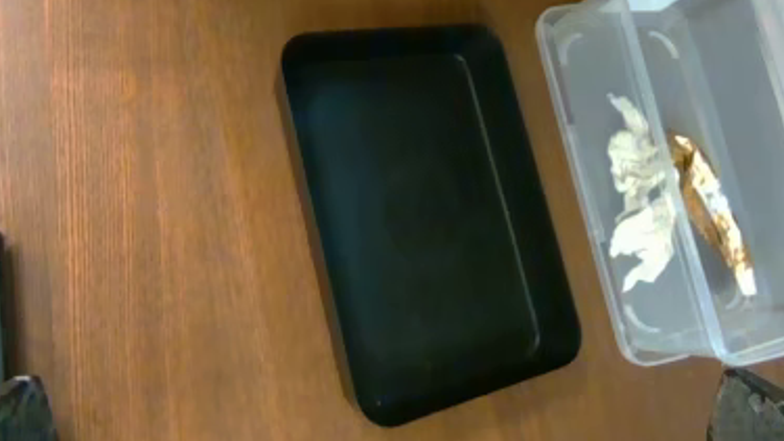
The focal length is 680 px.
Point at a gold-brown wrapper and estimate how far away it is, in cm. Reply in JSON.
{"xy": [701, 182], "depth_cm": 60.2}
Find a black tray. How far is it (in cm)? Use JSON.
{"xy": [435, 230], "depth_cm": 51.7}
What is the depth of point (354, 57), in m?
0.521
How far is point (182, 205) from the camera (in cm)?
44.5
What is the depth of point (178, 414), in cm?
41.4
